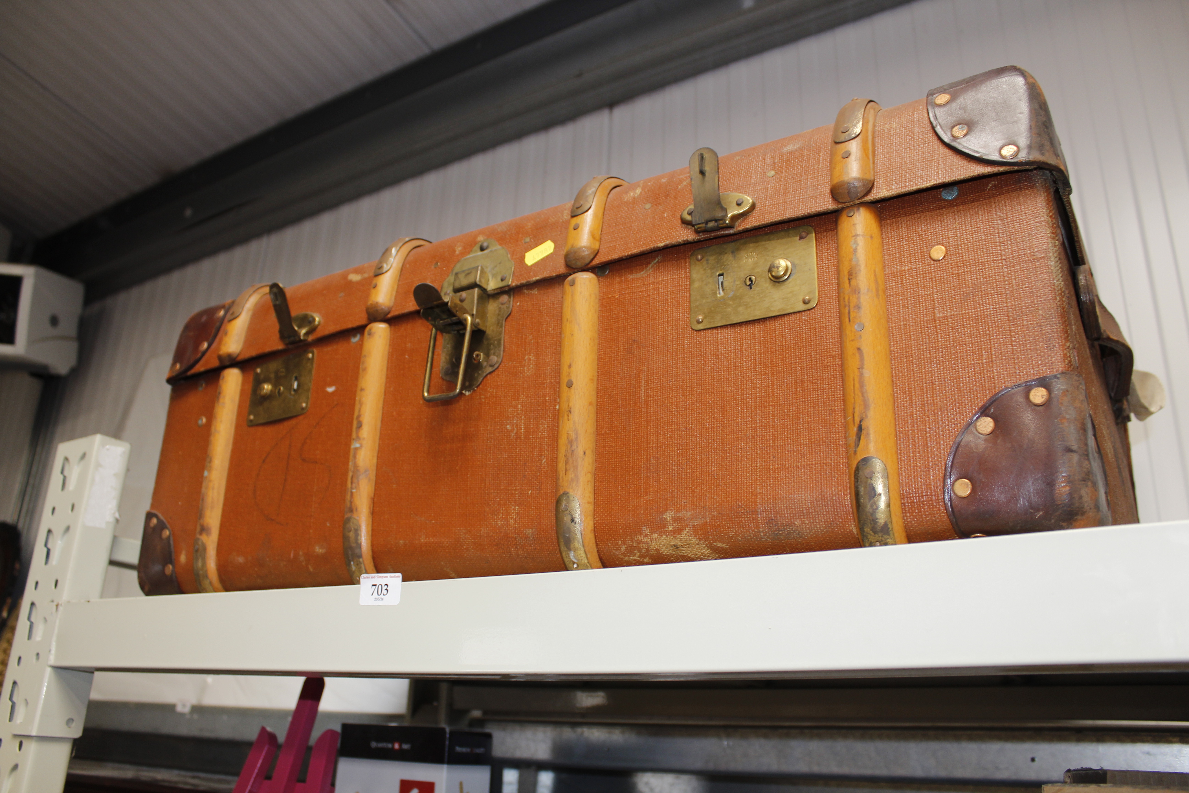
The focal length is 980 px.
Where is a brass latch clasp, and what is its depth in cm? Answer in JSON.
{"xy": [467, 319], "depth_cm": 93.8}
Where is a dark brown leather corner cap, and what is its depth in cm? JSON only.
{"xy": [1027, 463], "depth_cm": 67.7}
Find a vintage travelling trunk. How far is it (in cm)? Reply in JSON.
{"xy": [668, 373], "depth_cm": 84.0}
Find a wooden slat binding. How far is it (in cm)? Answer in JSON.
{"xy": [867, 377], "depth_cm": 73.4}
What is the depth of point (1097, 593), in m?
0.575
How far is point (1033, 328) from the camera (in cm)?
69.5
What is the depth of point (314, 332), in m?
1.107
